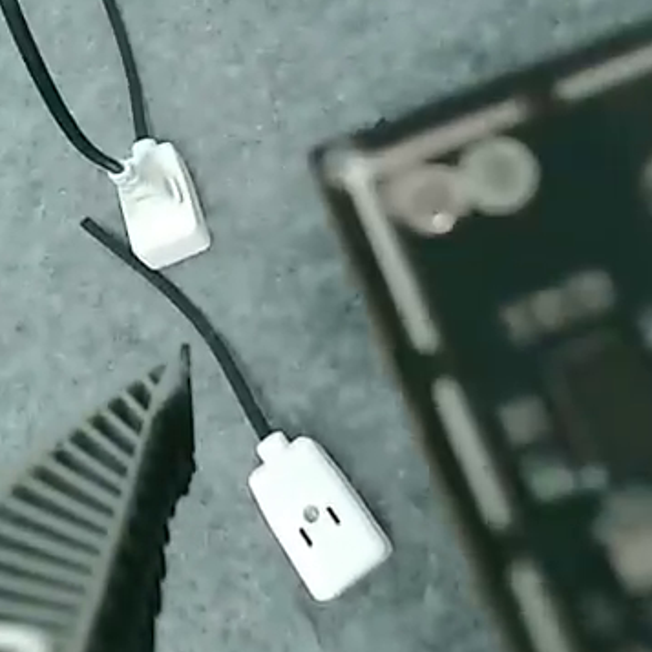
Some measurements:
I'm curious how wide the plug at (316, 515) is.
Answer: ~3 cm.
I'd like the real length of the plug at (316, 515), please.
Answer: ~6 cm.
